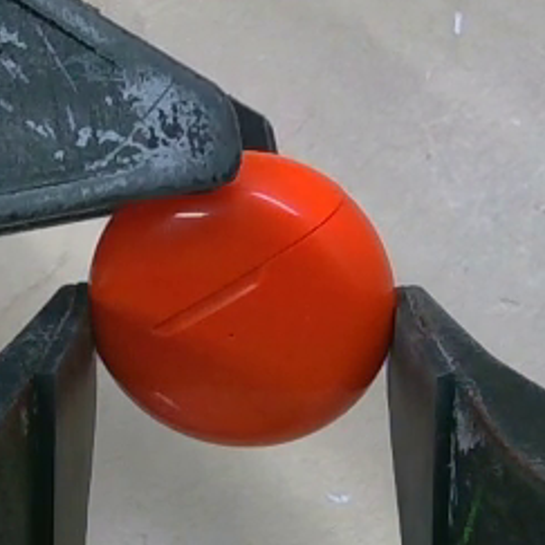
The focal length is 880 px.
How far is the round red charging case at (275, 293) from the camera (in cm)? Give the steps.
Physical span ~ 4.7 cm
Endpoints: (108, 369), (382, 245)
Span in pixels = sqrt((382 - 108)**2 + (369 - 245)**2) = 301 px
Distance = focal length * physical span / span in pixels = 880 * 4.7 / 301 = 13.7 cm
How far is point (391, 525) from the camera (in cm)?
24.8
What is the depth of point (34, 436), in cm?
9.1
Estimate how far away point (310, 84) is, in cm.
32.1
